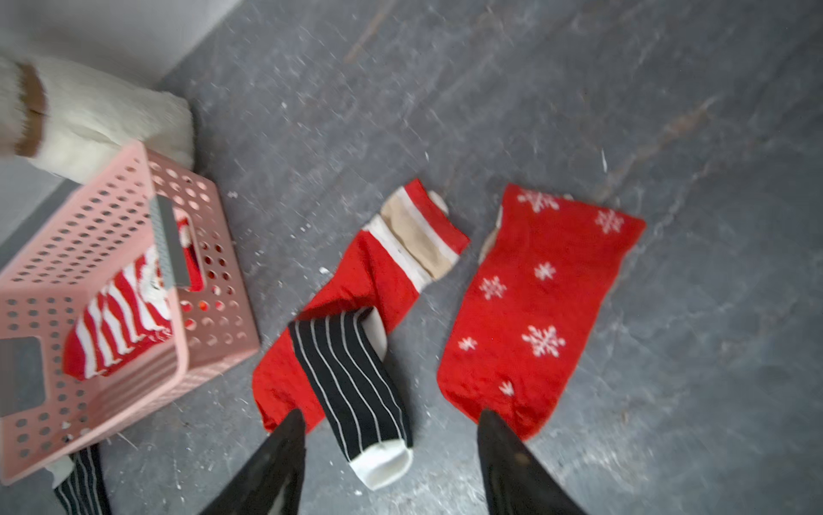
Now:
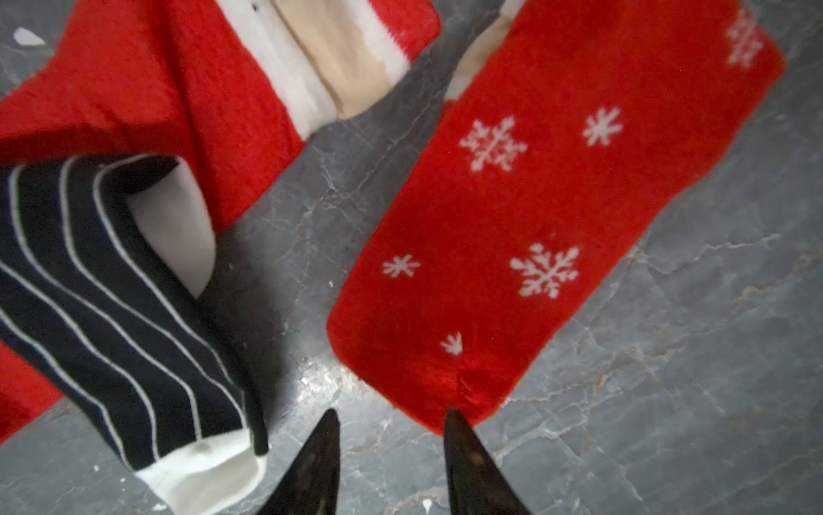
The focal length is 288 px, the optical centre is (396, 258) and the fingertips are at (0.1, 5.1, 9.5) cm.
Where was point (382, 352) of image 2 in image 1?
[467, 393]
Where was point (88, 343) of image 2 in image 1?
[339, 387]
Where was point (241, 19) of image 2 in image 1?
[394, 254]
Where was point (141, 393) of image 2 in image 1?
[354, 416]
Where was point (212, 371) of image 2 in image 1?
[387, 402]
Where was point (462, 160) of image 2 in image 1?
[481, 295]
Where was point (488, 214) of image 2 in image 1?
[501, 316]
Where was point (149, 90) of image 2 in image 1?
[362, 282]
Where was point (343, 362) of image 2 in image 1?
[447, 399]
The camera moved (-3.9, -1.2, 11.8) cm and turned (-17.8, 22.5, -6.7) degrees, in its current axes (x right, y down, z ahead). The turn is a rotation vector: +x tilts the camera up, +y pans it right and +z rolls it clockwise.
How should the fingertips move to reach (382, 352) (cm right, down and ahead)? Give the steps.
Match in image 1: (467, 393)
Lens distortion: small, but non-square pixels can throw off triangulation
Depth by eye ≈ 11.0 cm
Right of the camera ≈ -0.5 cm
Down from the camera ≈ 3.3 cm
From the fingertips = (right, down, depth) - fingertips = (-0.5, 3.3, 11.0) - (0.1, 5.1, 9.5) = (-0.6, -1.8, 1.5) cm
Between the fingers? no
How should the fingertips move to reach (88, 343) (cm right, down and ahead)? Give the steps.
Match in image 1: (339, 387)
Lens distortion: small
Without the rotation = (339, 387) rotated by (17.8, -22.5, 6.7) degrees = (204, 287)
Parallax in x = 204 - 88 = 116 px
Pixels from centre = 204 - 396 = -192 px
Depth = (focal length × move right - pixels from centre × move ahead) / parallax = (288 × (-3.9) - (-192) × 11.8) / 116 = (-1123.2 - (-2265.6)) / 116 = 1142.4 / 116 = 9.8 cm
Right of the camera = (x - centre x) × depth / focal length = (88 - 396) × 9.8 / 288 = -10.5 cm
Down from the camera = (y - centre y) × depth / focal length = (343 - 258) × 9.8 / 288 = 2.9 cm
From the fingertips = (right, down, depth) - fingertips = (-10.5, 2.9, 9.8) - (0.1, 5.1, 9.5) = (-10.6, -2.2, 0.3) cm
Between the fingers? no
